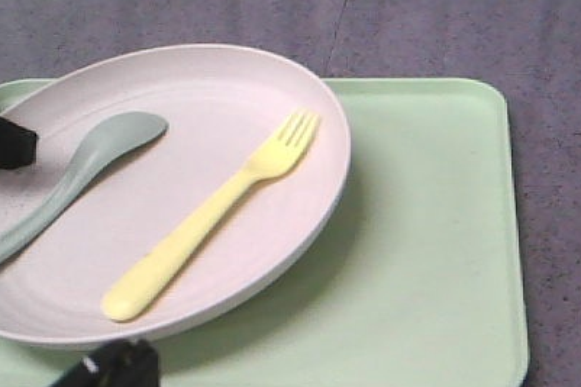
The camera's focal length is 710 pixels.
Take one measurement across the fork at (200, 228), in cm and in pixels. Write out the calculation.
True size ≈ 17.2 cm
Endpoints: (108, 317), (317, 116)
Size in pixels = √((317 - 108)² + (317 - 116)²) = 290 px
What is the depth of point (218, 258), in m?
0.384
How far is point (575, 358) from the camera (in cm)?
32.3
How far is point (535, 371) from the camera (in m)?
0.319
